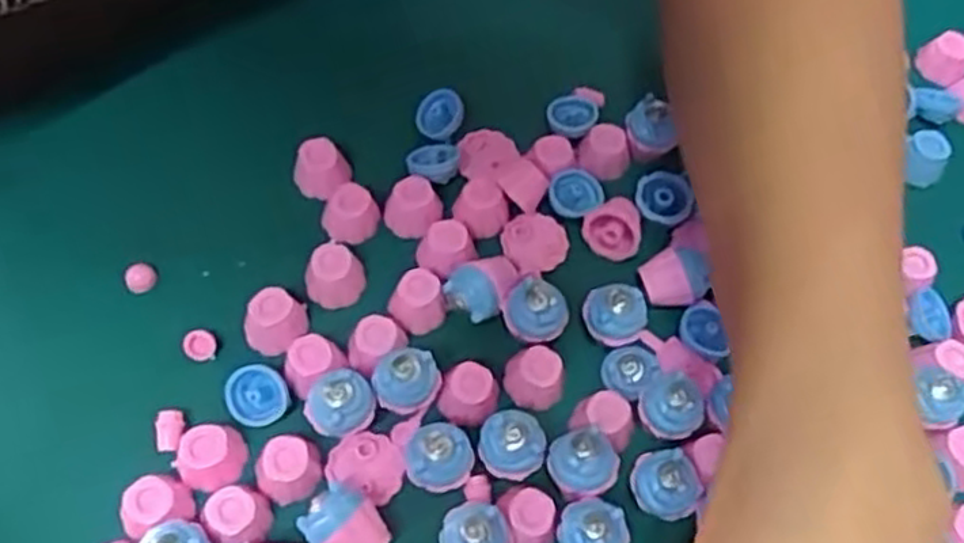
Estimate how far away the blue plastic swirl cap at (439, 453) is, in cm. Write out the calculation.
Endpoints: (404, 457), (475, 457)
True size ~ 2.1 cm
Size in pixels = 475 - 404 = 71 px
Focal length ~ 890 px
Distance = focal length * true size / size in pixels = 890 * 2.1 / 71 = 26.3 cm
